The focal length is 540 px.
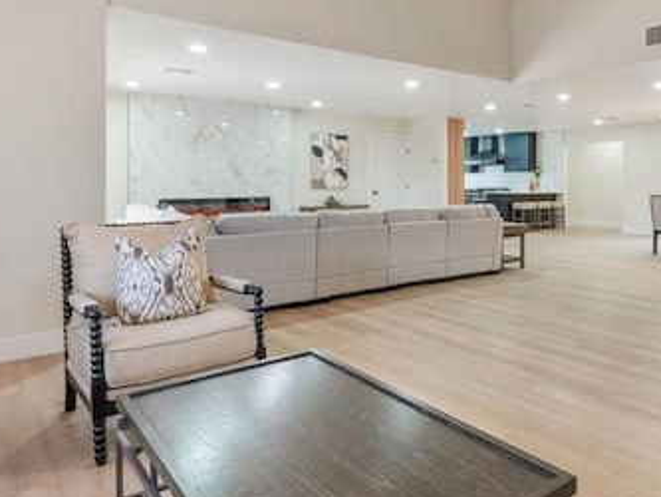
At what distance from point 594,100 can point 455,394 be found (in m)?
5.73

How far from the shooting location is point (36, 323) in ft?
13.4

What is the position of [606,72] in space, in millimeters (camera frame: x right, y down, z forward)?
(2834, -1800, 4934)

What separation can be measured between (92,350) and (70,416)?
0.75 metres

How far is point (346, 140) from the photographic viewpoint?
386 inches

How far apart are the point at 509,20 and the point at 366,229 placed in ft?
9.80

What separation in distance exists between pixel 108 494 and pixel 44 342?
205 cm

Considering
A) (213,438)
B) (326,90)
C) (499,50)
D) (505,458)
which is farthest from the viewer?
(326,90)

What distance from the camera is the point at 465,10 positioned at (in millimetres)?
5434

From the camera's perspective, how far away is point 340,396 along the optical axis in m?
1.94

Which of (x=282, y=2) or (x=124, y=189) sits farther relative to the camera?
(x=124, y=189)

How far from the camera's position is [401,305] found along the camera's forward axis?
4.92 m

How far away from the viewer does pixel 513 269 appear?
6.49 m

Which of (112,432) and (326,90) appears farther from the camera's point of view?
(326,90)

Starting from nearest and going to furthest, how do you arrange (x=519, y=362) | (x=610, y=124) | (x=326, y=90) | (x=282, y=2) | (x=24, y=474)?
1. (x=24, y=474)
2. (x=519, y=362)
3. (x=282, y=2)
4. (x=326, y=90)
5. (x=610, y=124)

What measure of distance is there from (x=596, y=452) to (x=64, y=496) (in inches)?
81.3

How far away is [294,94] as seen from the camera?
7648 mm

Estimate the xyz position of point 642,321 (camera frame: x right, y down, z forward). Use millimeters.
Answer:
(2480, 590, 3967)

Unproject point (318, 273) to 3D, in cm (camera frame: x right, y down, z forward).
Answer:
(-6, 20, 509)

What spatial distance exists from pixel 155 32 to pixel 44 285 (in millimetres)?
2112

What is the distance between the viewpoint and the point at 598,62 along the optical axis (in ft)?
15.8

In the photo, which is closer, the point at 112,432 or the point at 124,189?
the point at 112,432

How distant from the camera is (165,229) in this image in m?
3.11
